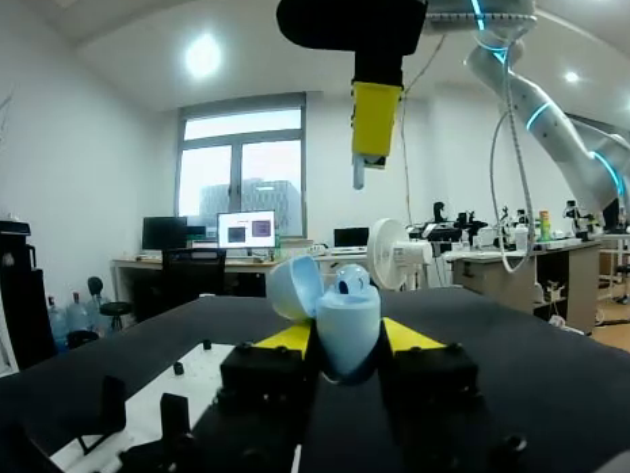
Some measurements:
<question>Is it the case that the spot at pixel x=277, y=186 lies farther from the camera than the spot at pixel x=359, y=121? Reply YES or NO.</question>
<answer>YES</answer>
<question>Please identify which of the spot at pixel x=462, y=37 and the spot at pixel x=275, y=132 is nearest the camera.</question>
<answer>the spot at pixel x=462, y=37</answer>
<question>Compare the depth of the spot at pixel x=415, y=94 and the spot at pixel x=144, y=31. Which is farther?</question>
<answer>the spot at pixel x=415, y=94</answer>
<question>Guess how far the spot at pixel x=533, y=182 is from the lens.</question>
<answer>approximately 8.2 feet</answer>
